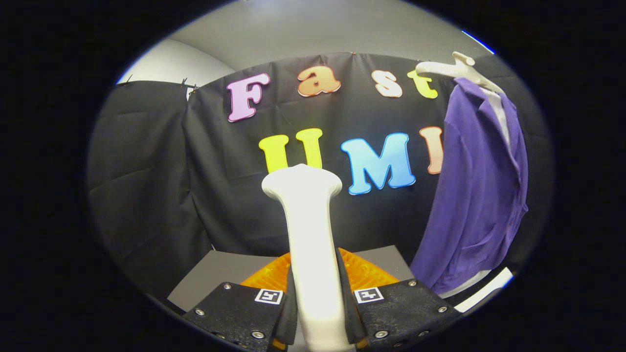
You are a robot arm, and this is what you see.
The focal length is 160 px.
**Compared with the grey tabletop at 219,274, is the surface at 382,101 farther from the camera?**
yes

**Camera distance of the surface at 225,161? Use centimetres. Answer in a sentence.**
The range from the camera to the surface at 225,161 is 71.7 centimetres.

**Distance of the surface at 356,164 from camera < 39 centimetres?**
no

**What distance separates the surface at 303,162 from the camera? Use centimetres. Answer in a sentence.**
The surface at 303,162 appears at a camera distance of 74.5 centimetres.

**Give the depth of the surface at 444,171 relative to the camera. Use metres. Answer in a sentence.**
The surface at 444,171 lies at roughly 0.237 metres from the camera.

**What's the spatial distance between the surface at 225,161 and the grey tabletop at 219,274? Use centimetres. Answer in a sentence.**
Going straight from the surface at 225,161 to the grey tabletop at 219,274 covers 62.7 centimetres.

